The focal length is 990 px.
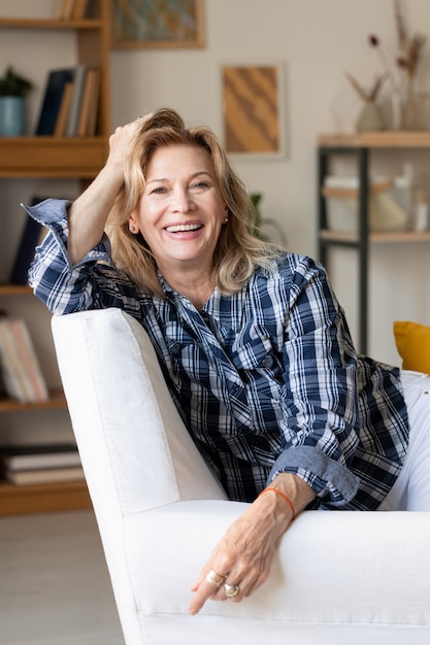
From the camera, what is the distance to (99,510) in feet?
5.28

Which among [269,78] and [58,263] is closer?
[58,263]

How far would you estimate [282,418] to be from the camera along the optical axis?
186 cm

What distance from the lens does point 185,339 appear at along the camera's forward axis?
185 centimetres

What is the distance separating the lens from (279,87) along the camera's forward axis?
3779mm

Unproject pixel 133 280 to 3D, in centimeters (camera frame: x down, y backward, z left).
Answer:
(-8, -191, 16)

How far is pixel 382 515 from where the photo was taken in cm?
147

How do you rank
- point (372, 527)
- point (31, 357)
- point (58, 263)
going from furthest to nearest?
point (31, 357)
point (58, 263)
point (372, 527)

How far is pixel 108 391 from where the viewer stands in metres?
1.58

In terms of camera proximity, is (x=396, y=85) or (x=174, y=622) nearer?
(x=174, y=622)

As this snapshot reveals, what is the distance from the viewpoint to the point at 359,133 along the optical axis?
12.0ft

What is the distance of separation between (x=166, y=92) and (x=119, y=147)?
6.12ft

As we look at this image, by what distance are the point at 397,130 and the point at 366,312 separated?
70 centimetres

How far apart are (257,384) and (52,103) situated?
6.19 ft

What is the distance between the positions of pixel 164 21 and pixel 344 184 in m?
0.89

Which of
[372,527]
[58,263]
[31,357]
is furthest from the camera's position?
[31,357]

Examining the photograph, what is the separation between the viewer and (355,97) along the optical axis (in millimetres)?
3791

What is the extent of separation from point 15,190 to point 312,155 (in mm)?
1143

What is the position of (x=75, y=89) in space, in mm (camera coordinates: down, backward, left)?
(-792, -3361, 472)

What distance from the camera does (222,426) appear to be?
187 cm

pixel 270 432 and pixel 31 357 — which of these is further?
pixel 31 357

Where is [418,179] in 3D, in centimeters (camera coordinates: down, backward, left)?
(-54, -375, -77)

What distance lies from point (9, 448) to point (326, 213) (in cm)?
149
